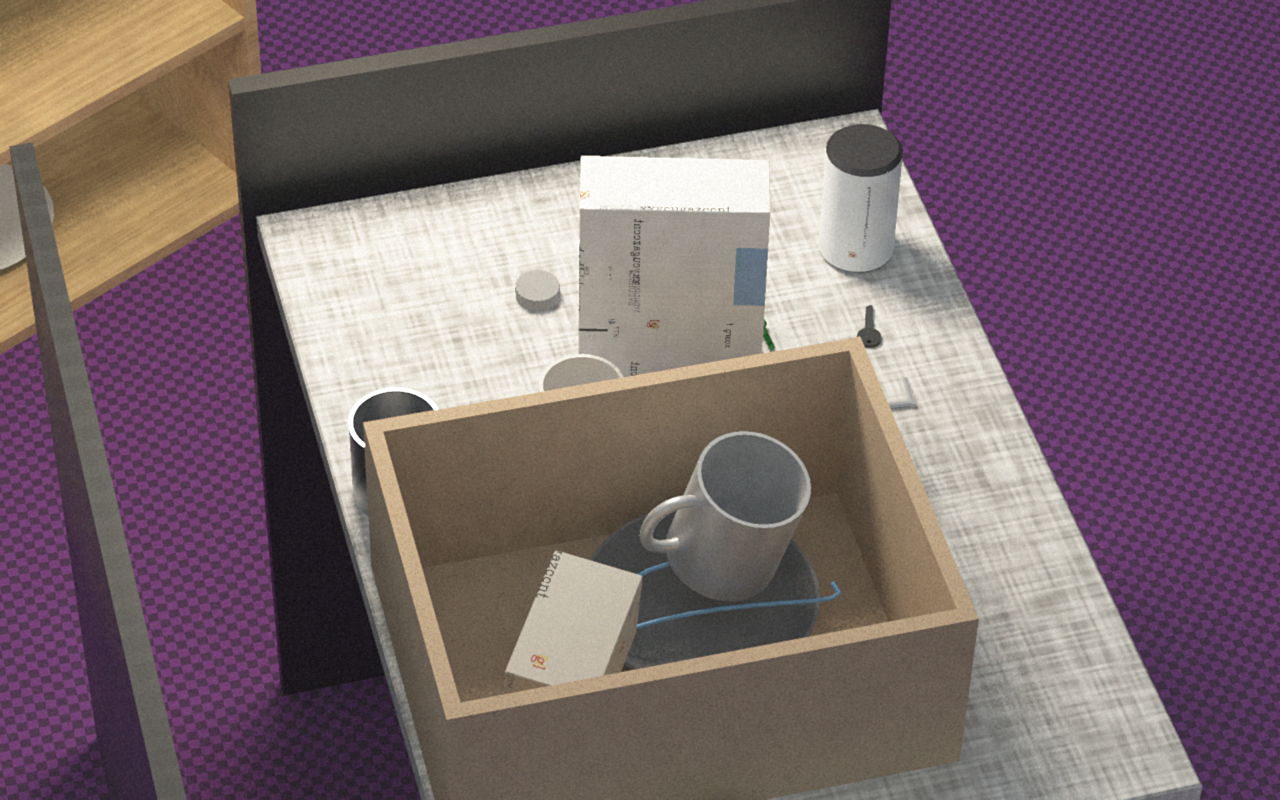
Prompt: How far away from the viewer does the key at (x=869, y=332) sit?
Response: 3.06 m

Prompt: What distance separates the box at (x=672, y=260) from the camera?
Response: 2.89 m

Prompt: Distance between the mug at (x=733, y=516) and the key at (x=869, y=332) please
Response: 0.30 m

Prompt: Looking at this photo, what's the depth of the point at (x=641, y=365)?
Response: 2.98 m

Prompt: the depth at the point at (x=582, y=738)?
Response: 2.61 m

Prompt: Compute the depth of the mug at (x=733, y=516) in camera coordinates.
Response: 2.83 m

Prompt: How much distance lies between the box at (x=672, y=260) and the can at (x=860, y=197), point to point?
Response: 0.23 m

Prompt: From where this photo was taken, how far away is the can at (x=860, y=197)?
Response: 3.05 m

